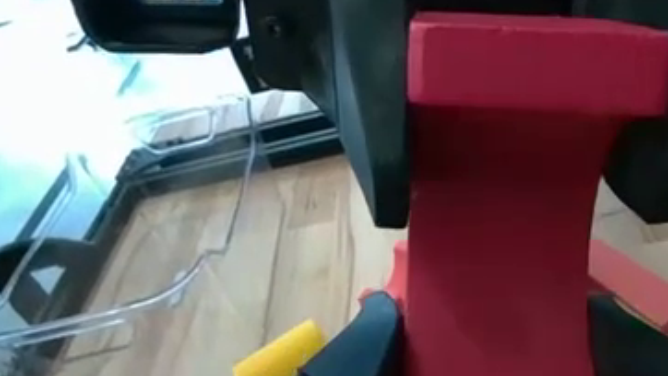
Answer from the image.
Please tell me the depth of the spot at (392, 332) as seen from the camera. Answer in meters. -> 0.086 m
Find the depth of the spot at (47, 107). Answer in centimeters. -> 367.0 cm
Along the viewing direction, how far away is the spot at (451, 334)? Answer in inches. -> 3.2 in
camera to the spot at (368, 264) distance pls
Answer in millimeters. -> 479 mm
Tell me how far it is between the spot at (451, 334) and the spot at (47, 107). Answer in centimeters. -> 395.7 cm
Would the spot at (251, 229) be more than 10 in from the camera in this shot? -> yes
